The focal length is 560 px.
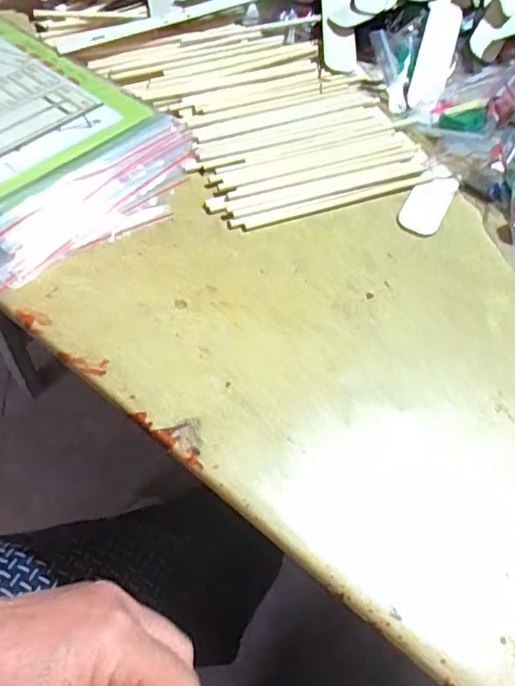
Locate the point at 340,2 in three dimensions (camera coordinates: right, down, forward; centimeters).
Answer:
(7.3, -30.0, 47.8)

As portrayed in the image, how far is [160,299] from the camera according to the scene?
1.057 feet

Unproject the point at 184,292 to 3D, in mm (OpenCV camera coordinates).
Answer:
(-43, -30, 328)

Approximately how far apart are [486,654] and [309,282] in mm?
203

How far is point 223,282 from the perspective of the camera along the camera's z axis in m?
0.338

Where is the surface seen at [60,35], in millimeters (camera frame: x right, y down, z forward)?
(-167, -261, 453)

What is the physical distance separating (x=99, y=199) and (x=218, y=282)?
0.312ft

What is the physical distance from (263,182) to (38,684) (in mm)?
307

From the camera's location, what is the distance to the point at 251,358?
310 mm

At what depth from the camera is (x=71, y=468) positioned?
1.021 metres

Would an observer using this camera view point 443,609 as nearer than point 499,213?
Yes

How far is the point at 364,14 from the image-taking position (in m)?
0.470

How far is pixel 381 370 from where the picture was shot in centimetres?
31.4

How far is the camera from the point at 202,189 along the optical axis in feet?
1.243

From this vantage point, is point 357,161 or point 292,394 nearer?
point 292,394

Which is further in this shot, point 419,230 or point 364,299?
point 419,230

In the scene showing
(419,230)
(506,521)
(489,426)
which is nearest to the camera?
(506,521)

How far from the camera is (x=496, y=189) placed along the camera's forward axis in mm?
392

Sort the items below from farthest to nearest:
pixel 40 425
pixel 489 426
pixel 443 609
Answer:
pixel 40 425 → pixel 489 426 → pixel 443 609

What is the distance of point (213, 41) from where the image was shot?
45.2cm

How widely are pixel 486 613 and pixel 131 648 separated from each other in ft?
0.508

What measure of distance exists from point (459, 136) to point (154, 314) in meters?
0.268

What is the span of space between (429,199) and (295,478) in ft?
0.757
